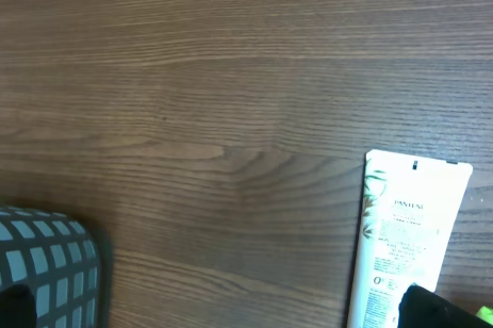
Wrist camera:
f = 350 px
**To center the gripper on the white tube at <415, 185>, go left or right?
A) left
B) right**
B) right

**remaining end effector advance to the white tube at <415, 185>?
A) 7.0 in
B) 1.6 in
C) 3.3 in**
A) 7.0 in

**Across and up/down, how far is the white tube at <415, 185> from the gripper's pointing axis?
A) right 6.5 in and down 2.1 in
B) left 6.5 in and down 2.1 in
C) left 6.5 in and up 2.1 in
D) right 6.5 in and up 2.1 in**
A) right 6.5 in and down 2.1 in

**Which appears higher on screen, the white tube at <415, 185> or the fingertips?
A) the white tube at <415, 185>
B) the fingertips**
A) the white tube at <415, 185>

